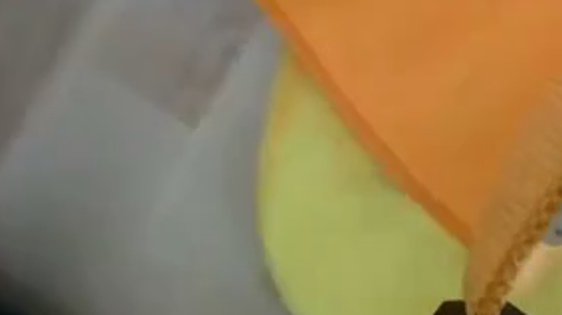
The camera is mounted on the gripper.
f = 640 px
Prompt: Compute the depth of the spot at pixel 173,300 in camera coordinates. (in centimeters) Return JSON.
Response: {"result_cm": 22.8}

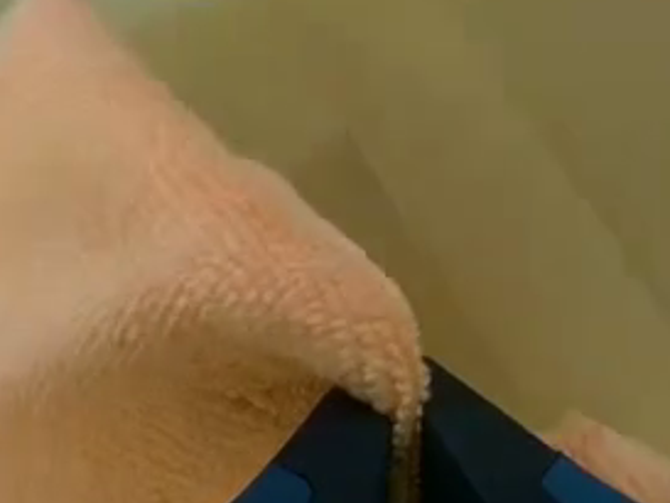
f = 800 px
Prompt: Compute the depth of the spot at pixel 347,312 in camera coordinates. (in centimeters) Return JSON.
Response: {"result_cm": 10.2}

